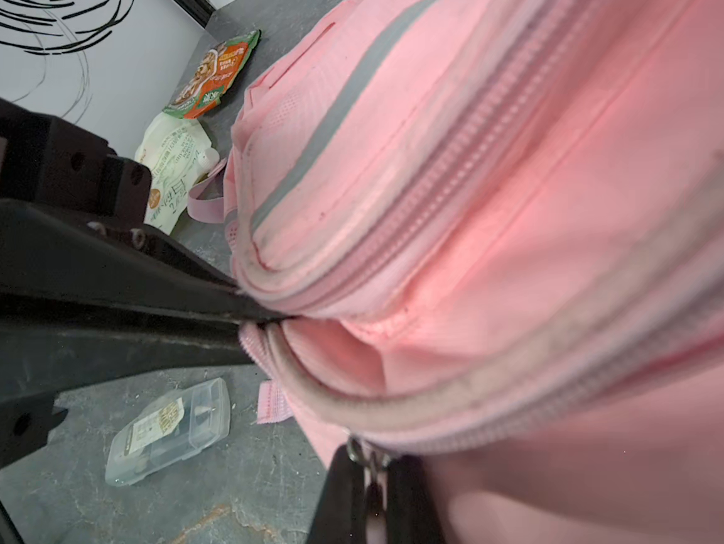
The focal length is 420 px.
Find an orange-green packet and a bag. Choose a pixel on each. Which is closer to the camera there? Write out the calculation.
Orange-green packet: pixel (201, 92), depth ≈ 56.2 cm
Bag: pixel (607, 178), depth ≈ 5.7 cm
Compare the depths: 5.7 < 56.2
Closer: bag
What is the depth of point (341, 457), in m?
0.08
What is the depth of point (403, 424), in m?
0.08
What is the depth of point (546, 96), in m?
0.06
